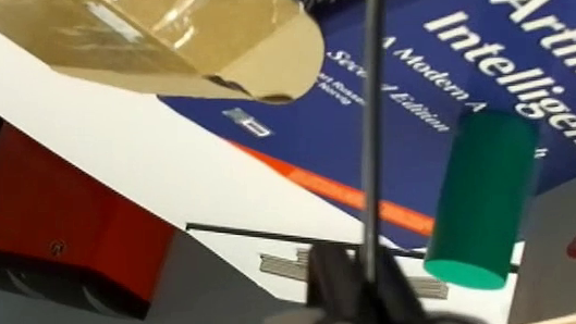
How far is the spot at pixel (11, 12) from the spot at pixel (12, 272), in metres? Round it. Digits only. 2.01
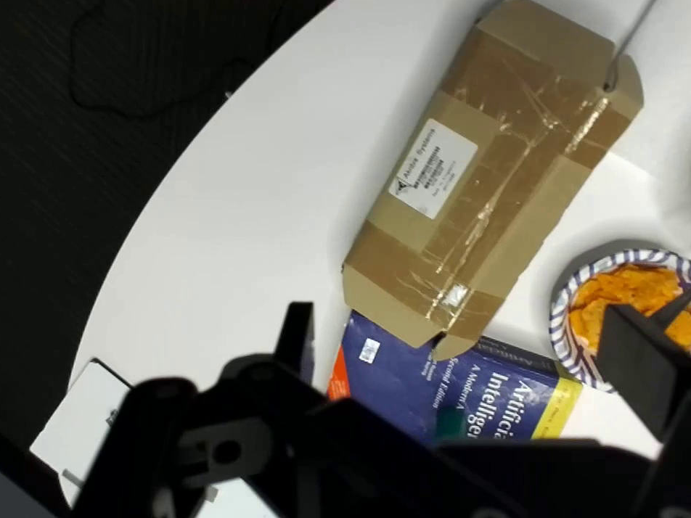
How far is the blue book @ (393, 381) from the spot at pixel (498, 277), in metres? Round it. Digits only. 0.16
